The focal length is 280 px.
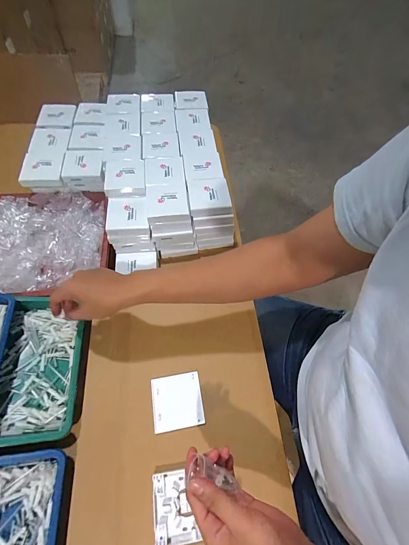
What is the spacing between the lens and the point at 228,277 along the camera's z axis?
428mm

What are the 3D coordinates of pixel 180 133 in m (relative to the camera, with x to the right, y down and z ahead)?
(-0.059, -0.338, 0.666)

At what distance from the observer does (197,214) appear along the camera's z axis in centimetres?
57.2

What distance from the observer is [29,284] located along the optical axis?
0.58m

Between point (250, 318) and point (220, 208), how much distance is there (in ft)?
0.78

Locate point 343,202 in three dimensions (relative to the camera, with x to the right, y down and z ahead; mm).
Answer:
(153, -78, 301)

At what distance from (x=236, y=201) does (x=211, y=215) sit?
1383 mm

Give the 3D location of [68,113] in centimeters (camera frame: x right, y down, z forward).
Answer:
(-35.1, -41.0, 70.9)

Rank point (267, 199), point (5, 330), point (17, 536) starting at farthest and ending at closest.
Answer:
point (267, 199) → point (5, 330) → point (17, 536)

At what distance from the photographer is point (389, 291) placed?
252mm

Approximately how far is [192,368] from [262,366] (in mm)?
135

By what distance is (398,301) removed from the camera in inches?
9.47

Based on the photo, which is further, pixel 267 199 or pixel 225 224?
pixel 267 199

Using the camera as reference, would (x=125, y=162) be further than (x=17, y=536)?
Yes

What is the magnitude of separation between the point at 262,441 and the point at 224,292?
267 mm

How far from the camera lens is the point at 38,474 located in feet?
1.43

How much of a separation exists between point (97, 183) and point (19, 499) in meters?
0.58

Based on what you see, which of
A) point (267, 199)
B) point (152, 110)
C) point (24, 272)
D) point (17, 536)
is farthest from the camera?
point (267, 199)

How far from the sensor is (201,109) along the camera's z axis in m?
0.71

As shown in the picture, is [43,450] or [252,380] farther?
[252,380]

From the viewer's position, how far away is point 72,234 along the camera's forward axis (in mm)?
627

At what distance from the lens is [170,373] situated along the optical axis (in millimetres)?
525

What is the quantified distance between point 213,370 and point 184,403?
77 mm
